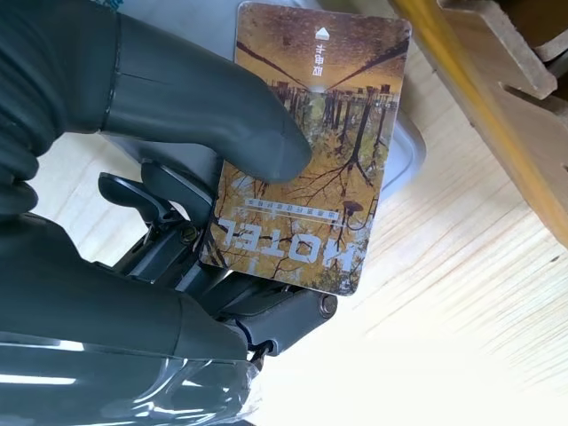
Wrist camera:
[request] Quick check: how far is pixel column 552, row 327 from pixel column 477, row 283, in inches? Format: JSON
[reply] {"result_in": 2.5}
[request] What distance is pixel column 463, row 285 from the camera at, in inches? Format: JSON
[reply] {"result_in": 8.2}
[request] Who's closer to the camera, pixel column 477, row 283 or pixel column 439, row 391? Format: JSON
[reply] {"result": "pixel column 477, row 283"}
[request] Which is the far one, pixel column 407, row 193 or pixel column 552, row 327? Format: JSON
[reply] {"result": "pixel column 552, row 327"}
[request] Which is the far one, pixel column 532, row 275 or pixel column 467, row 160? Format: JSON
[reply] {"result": "pixel column 532, row 275"}
